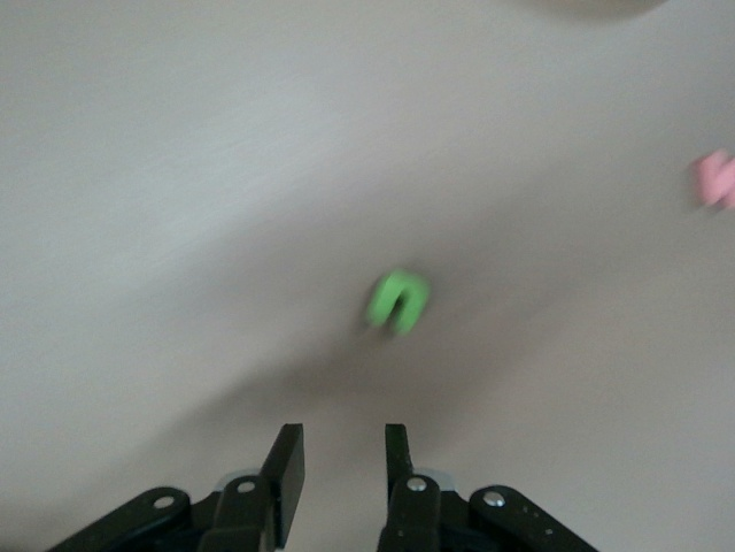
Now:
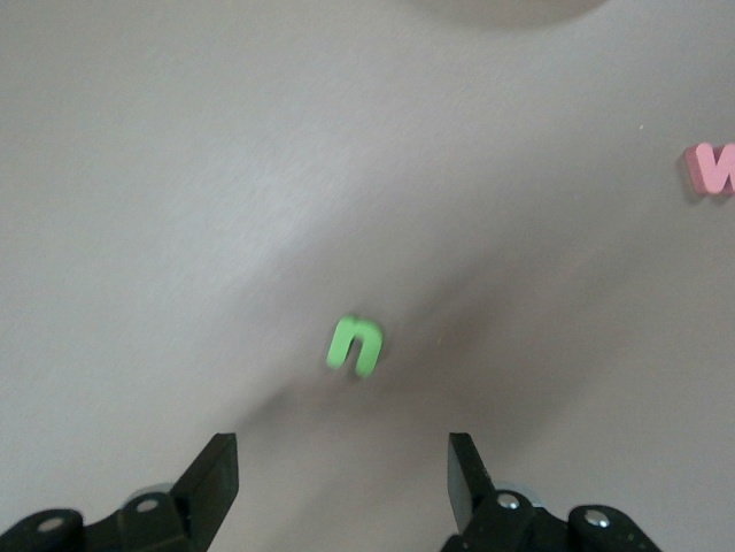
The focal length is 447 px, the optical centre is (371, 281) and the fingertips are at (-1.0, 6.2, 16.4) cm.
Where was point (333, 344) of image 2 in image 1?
[379, 299]
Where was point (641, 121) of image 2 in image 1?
[664, 124]
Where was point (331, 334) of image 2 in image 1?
[377, 288]
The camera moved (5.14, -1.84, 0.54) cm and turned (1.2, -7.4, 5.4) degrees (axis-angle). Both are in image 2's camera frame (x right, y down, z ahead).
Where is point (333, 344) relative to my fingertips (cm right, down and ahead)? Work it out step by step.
In image 1: (379, 299)
Lens distortion: small
With the camera's turn undone = (379, 299) rotated by (-1.2, 7.4, -5.4) degrees = (439, 305)
Disparity in x = 439 - 333 = 106 px
Pixels from centre = 439 - 371 = 68 px
Depth = (focal length * move right - pixels from centre * move ahead) / disparity = (447 * 5.14 - 68 * 0.54) / 106 = (2297.58 - 36.72) / 106 = 2260.86 / 106 = 21.3 cm
Right of the camera = (x - centre x) * depth / focal length = (333 - 371) * 21.3 / 447 = -1.8 cm
Down from the camera = (y - centre y) * depth / focal length = (344 - 281) * 21.3 / 447 = 3.0 cm
From the fingertips = (right, down, depth) - fingertips = (-1.8, 3.0, 21.3) - (-1.0, 6.2, 16.4) = (-0.8, -3.2, 4.9) cm
Would closing now pinch that exact spot? no
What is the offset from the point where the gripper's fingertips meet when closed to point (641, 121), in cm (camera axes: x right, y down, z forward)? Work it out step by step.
In image 1: (664, 124)
Lens distortion: small
With the camera's turn undone = (664, 124) rotated by (-1.2, 7.4, -5.4) degrees = (734, 87)
Disparity in x = 734 - 641 = 93 px
Pixels from centre = 734 - 371 = 363 px
Depth = (focal length * move right - pixels from centre * move ahead) / disparity = (447 * 5.14 - 363 * 0.54) / 93 = (2297.58 - 196.02) / 93 = 2101.56 / 93 = 22.6 cm
Right of the camera: about 13.9 cm
Down from the camera: about -8.2 cm
From the fingertips = (right, down, depth) - fingertips = (13.9, -8.2, 22.6) - (-1.0, 6.2, 16.4) = (14.9, -14.4, 6.2) cm
Would closing now pinch that exact spot? no
